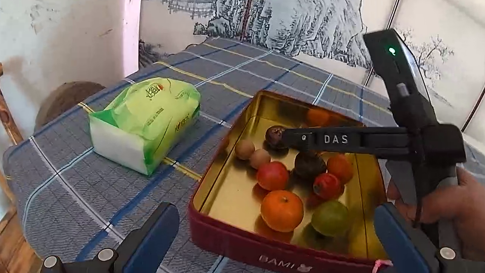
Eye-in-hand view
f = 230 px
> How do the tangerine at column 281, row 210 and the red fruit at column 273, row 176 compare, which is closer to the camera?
tangerine
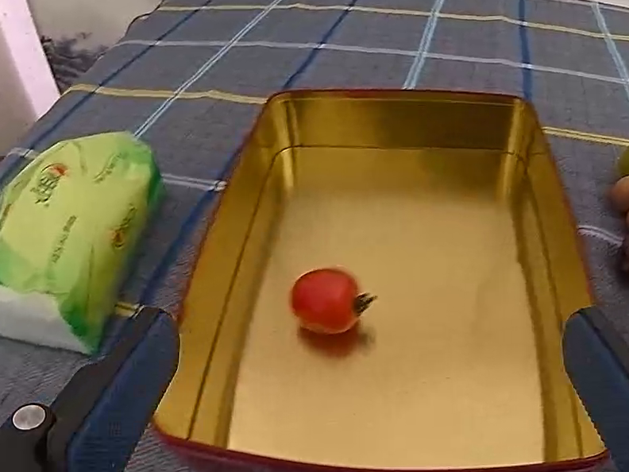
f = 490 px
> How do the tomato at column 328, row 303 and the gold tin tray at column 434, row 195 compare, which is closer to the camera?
tomato
